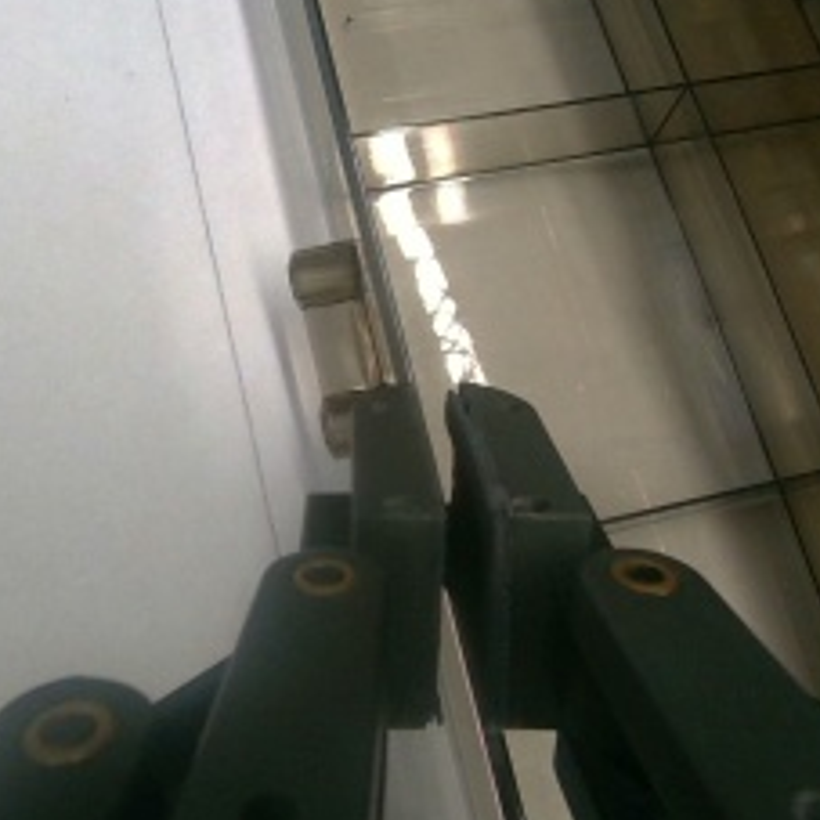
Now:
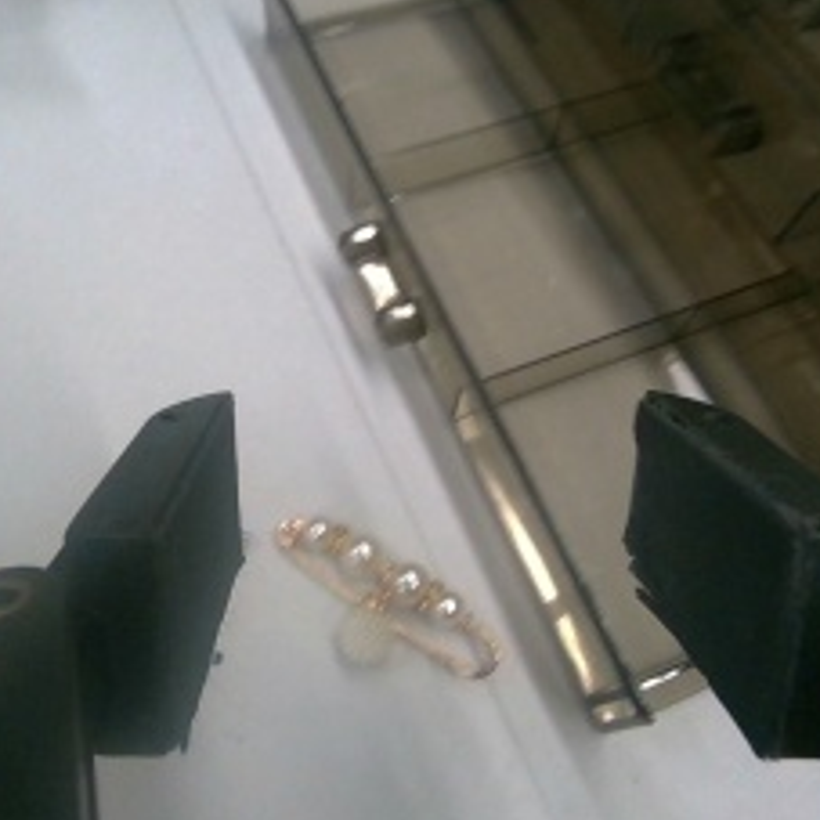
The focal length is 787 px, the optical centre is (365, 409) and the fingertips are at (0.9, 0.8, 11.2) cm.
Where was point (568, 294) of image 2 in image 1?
[627, 386]
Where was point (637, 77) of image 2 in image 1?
[800, 59]
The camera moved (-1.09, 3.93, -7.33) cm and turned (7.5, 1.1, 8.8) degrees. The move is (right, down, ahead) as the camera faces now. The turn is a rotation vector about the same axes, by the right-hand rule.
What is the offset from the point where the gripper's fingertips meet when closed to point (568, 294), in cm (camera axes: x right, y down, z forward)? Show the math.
Match in image 1: (627, 386)
Lens distortion: small
Without the rotation = (627, 386) rotated by (-7.5, -1.1, -8.8) degrees = (612, 450)
Shift in y = 450 - 294 = 156 px
Pixels from centre = 450 - 409 = 41 px
Depth = (focal length * move down - pixels from centre * move ahead) / shift = (787 * 3.93 - 41 * (-7.33)) / 156 = (3092.91 - (-300.53)) / 156 = 3393.44 / 156 = 21.8 cm
Right of the camera = (x - centre x) * depth / focal length = (568 - 365) * 21.8 / 787 = 5.6 cm
Down from the camera = (y - centre y) * depth / focal length = (294 - 409) * 21.8 / 787 = -3.2 cm
Offset = (right, down, depth) - fingertips = (5.6, -3.2, 21.8) - (0.9, 0.8, 11.2) = (4.7, -4.0, 10.6) cm
Is that point where the fingertips would close? no
